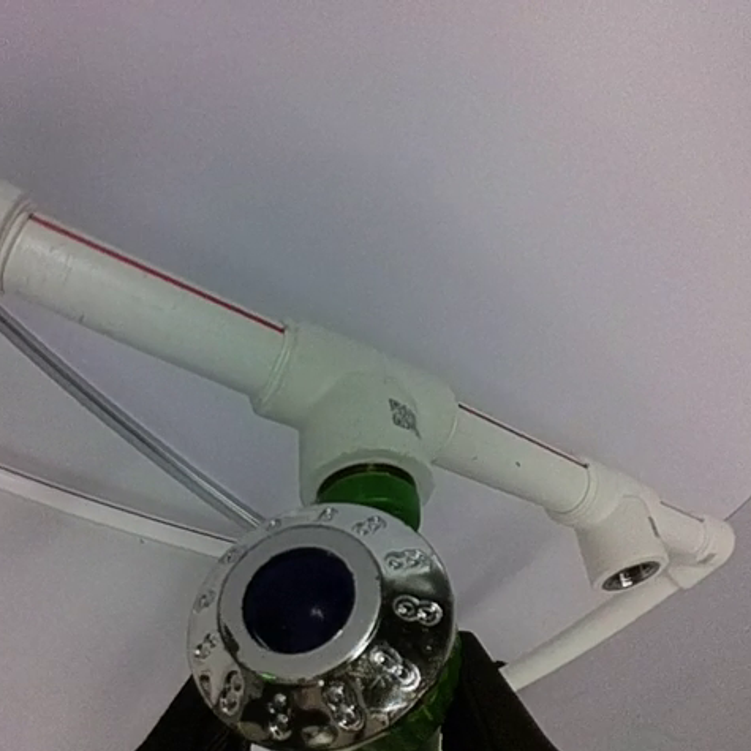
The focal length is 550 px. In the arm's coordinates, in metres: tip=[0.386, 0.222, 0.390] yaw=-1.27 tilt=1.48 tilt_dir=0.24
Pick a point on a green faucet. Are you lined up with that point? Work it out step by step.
Green faucet: at (326, 617)
Spot straight below the gripper: below the image
Gap right in the image ≈ -0.020 m
Gap up in the image ≈ -0.011 m, after correcting for the viewing angle (in raw pixels, the point is above the landing spot)
Image right, in the arm's axes = (cos(yaw), sin(yaw)) = (cos(-1.27), sin(-1.27)) = (0.296, -0.955)
Image up, in the arm's axes = (-sin(yaw), cos(yaw)) = (0.955, 0.296)
Move = gap right × image right + gap up × image up = -0.020 × (0.296, -0.955) + (-0.011) × (0.955, 0.296) = (-0.016, 0.016) m
New position = tip + move = (0.386, 0.222) + (-0.016, 0.016) = (0.370, 0.238) m
Distance to move = √((-0.016)² + 0.016²) = 0.023 m
Lined up (within 0.02 m)? 0.023 ≥ 0.02, so no
